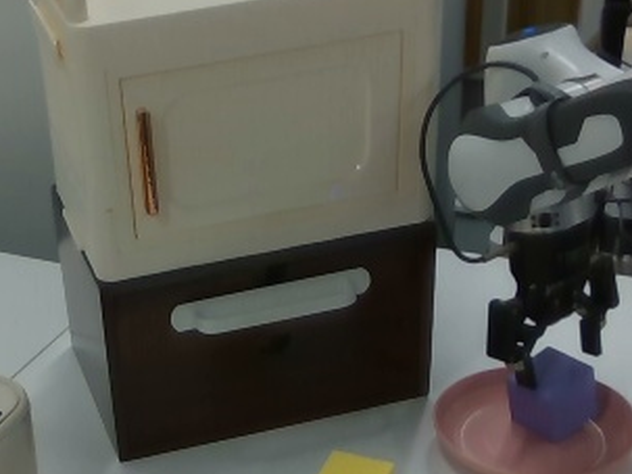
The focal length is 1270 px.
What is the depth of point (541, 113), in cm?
97.4
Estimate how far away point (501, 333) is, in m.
1.230
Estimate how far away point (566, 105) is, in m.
0.947
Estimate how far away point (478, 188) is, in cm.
105.7
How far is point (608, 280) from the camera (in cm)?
126.8
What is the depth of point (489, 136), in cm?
103.4
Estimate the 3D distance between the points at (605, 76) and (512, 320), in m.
0.250
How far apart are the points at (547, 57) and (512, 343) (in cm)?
27.4
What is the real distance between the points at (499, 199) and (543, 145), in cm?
8.0
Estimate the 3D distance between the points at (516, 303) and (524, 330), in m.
0.037
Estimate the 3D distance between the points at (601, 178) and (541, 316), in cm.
20.0
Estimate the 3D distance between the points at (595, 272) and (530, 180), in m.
0.302
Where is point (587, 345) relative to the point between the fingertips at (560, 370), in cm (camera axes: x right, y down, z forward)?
3.3, -2.6, 1.6
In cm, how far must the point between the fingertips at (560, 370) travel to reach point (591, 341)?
4.6
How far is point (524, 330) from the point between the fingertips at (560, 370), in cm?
7.5
